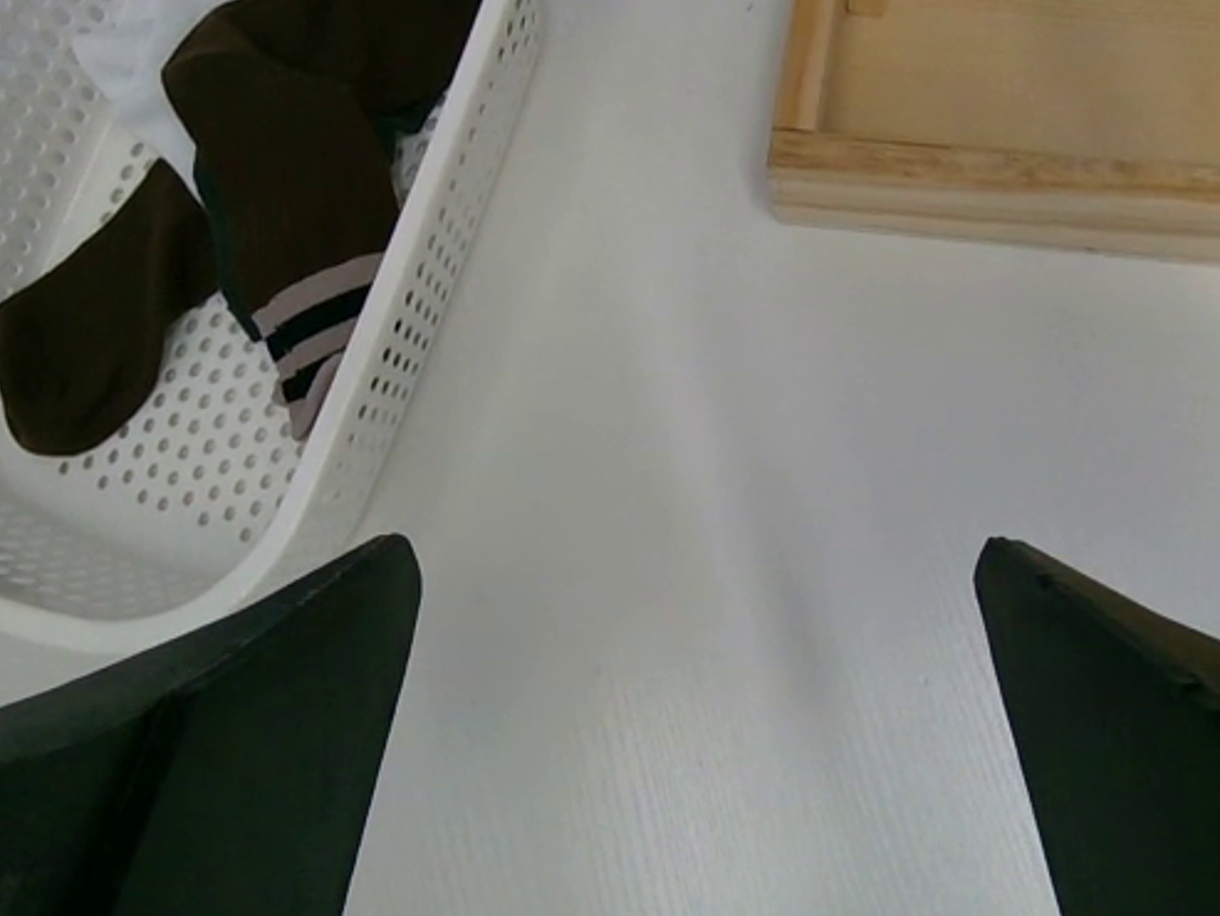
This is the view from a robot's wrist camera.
[request] Estimate the physical length of the brown sock at 77,342 from the picture. Use a full sentence.
[reply] The overall length of the brown sock at 77,342 works out to 117 millimetres.
[request] Give an estimate of the distance between the brown sock at 77,342 and the white basket at 115,548. Use a full sentence.
[reply] The brown sock at 77,342 and the white basket at 115,548 are 94 millimetres apart.
[request] Guess how far the brown sock at 77,342 is from the lens. Use a full sentence.
[reply] The scene depth at the brown sock at 77,342 is 422 millimetres.
